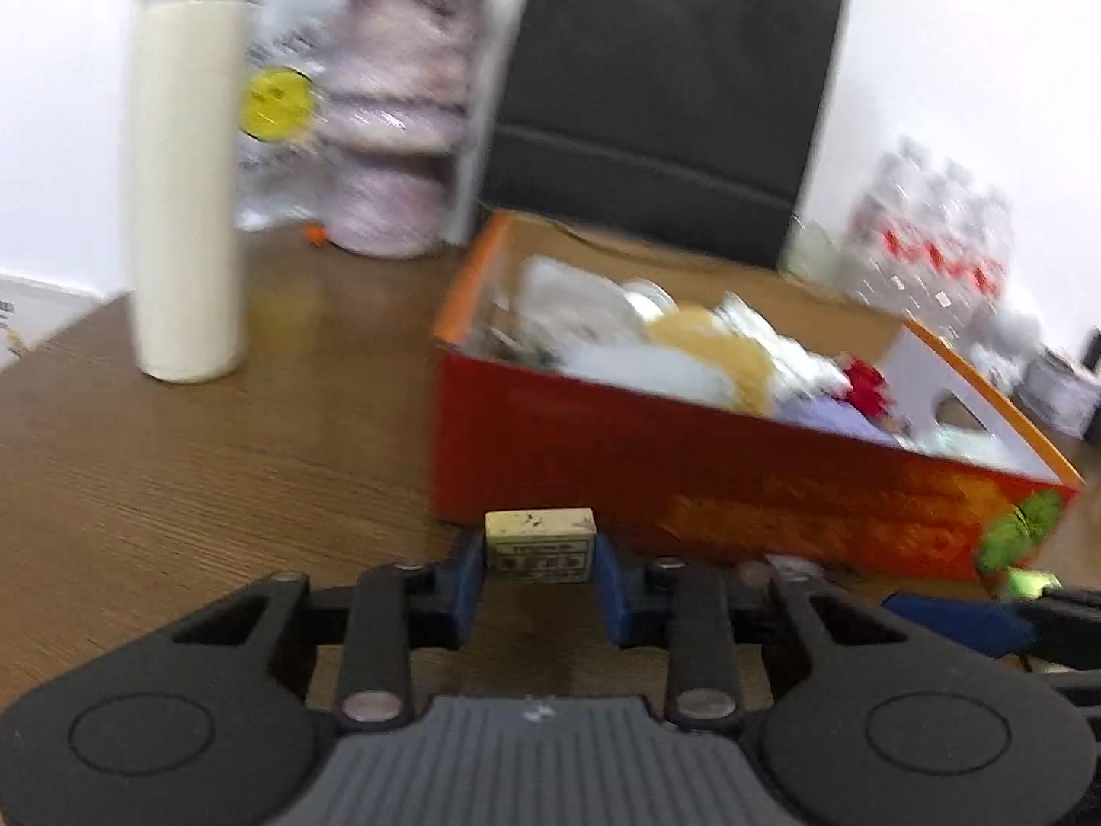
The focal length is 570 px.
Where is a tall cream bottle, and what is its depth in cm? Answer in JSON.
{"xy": [187, 194], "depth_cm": 20.8}
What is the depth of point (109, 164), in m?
0.53
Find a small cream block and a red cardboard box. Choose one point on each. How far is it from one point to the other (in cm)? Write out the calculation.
Small cream block: pixel (541, 545), depth ≈ 13.6 cm
Red cardboard box: pixel (696, 469), depth ≈ 18.9 cm
Gap in the image plane ≈ 5.4 cm
Depth gap = 18.9 - 13.6 = 5.3 cm
Straight-line distance = sqrt(gap in the image plane^2 + depth gap^2) = sqrt(5.4^2 + 5.3^2) = 7.6 cm
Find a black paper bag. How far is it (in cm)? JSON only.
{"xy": [665, 110], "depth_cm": 38.6}
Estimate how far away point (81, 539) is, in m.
0.15
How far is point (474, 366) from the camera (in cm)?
17.3
